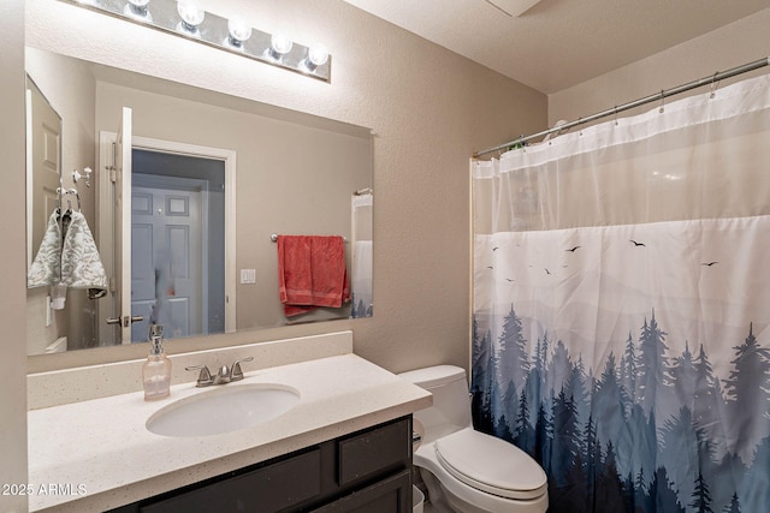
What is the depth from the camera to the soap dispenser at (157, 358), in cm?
110.2
